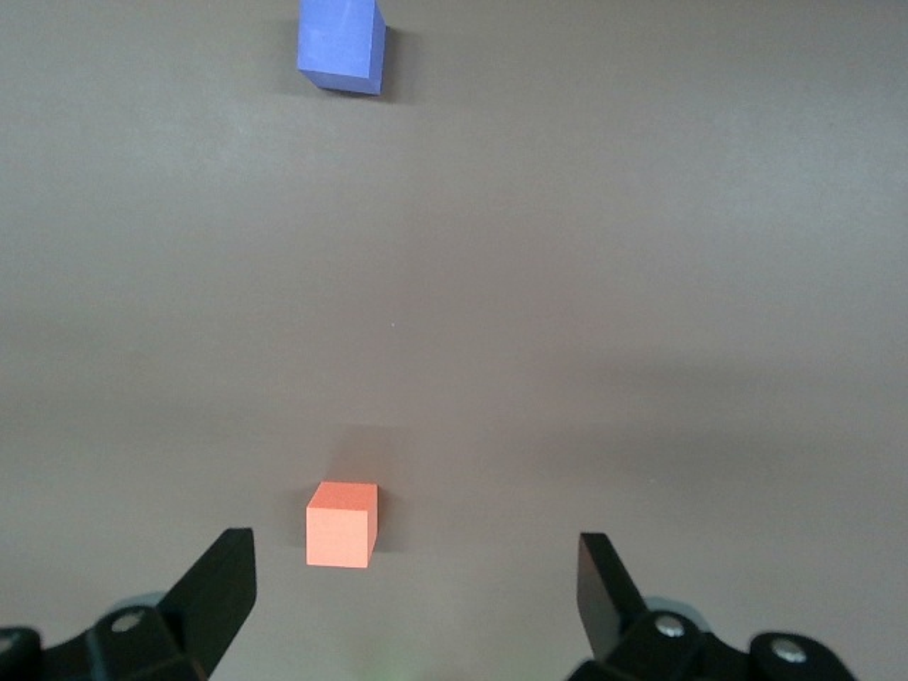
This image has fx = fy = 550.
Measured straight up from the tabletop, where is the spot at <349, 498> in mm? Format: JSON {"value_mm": 30}
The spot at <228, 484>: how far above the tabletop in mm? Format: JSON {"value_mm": 0}
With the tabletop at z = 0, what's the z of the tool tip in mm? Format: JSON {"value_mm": 393}
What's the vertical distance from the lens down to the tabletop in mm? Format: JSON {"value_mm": 541}
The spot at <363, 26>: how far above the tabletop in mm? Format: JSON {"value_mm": 62}
